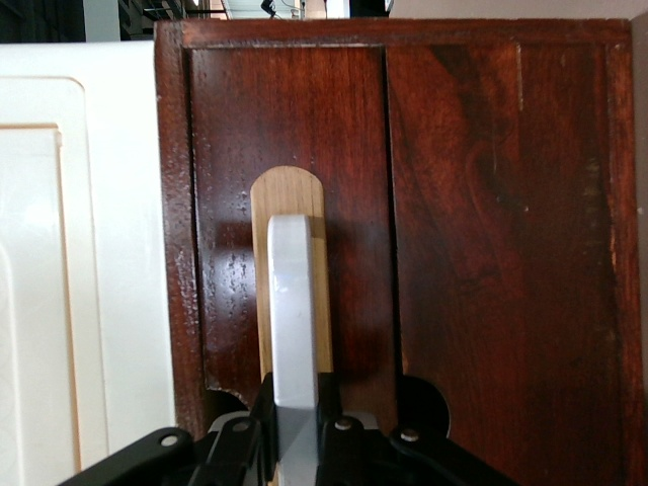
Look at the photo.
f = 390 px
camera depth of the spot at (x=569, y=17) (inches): 7.5
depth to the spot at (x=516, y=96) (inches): 6.5
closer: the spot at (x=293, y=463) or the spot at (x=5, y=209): spot at (x=293, y=463)
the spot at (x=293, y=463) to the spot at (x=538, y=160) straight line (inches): 6.0
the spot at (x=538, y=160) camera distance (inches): 6.5
